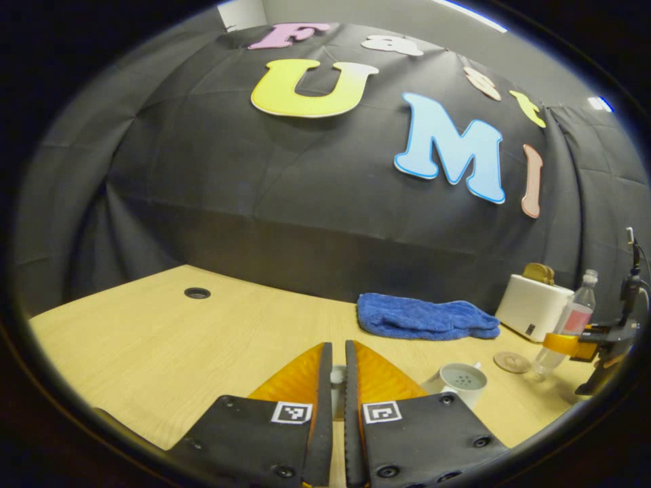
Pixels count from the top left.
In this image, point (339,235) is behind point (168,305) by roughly 0.224m.
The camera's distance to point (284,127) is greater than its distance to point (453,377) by 0.324m.
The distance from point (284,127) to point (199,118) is 0.291m.
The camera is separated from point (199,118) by 0.476m.
